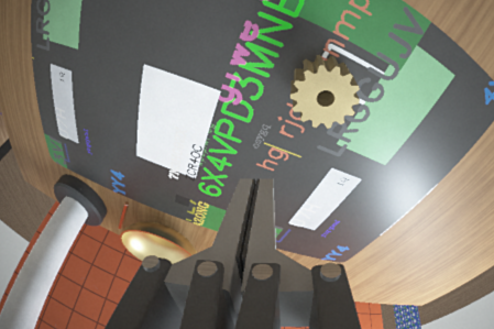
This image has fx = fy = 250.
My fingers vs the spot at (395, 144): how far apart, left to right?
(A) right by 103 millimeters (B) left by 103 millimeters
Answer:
(A)
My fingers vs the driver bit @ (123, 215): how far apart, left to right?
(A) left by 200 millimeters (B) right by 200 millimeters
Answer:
(A)
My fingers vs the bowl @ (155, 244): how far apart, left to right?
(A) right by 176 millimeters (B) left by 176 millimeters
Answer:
(B)
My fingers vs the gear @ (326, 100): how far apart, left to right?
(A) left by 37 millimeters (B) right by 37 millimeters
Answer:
(B)
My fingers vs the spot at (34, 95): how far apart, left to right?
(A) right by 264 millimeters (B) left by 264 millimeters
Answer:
(B)
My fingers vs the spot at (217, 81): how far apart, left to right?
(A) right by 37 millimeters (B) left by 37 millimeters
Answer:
(B)
